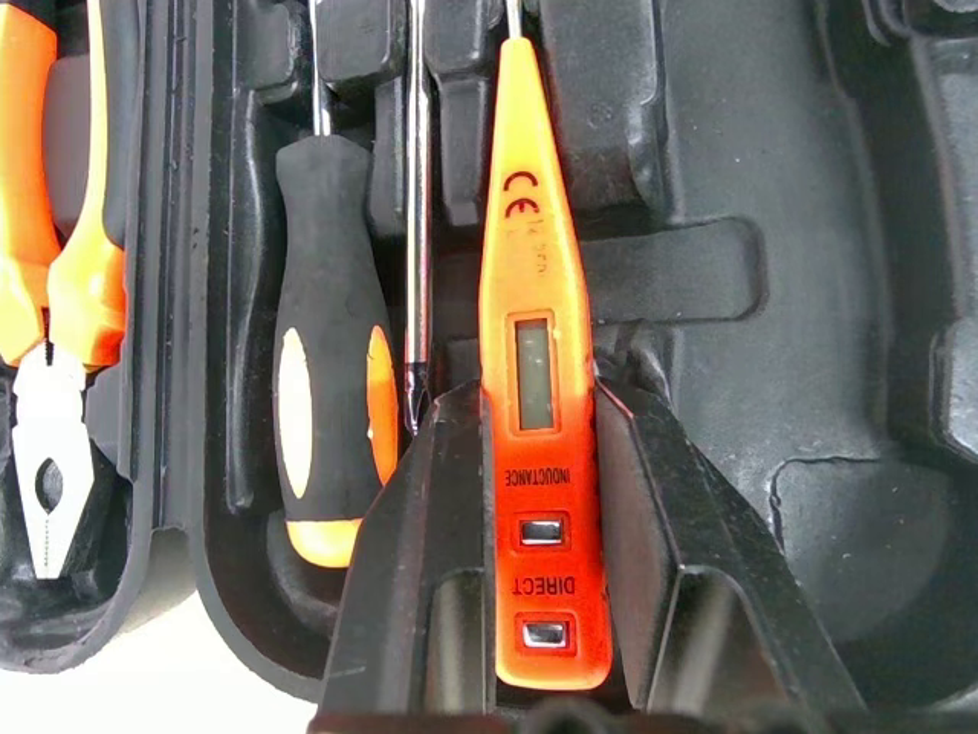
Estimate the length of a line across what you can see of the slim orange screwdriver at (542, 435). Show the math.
Physical size ≈ 10.8 cm
Edges: (523, 36), (555, 688)
Size in pixels = √((555 - 523)² + (688 - 36)²) = 653 px
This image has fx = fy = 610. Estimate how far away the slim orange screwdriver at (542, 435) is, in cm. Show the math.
Depth = focal length · physical size / size in pixels = 610 · 10.8 / 653 = 10.1 cm
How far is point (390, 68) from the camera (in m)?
0.113
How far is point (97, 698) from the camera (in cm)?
14.3
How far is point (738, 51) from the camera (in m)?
0.110
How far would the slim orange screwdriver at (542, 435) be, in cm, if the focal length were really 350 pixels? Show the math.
Depth = focal length · physical size / size in pixels = 350 · 10.8 / 653 = 5.8 cm
